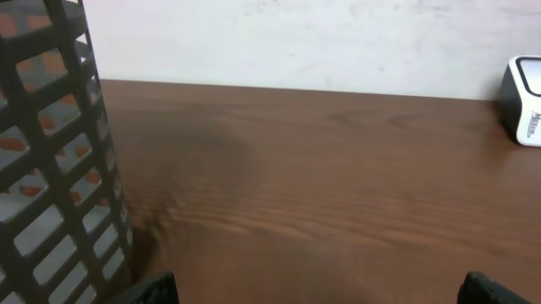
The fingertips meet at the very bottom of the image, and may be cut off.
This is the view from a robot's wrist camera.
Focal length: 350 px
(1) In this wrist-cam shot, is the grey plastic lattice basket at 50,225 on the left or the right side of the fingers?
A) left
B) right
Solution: A
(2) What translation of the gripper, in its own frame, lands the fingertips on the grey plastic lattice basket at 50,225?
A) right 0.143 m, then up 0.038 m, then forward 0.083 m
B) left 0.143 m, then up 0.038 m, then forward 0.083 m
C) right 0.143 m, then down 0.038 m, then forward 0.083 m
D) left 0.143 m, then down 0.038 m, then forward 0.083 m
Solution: D
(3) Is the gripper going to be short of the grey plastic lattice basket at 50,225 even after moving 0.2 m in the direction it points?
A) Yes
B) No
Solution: B
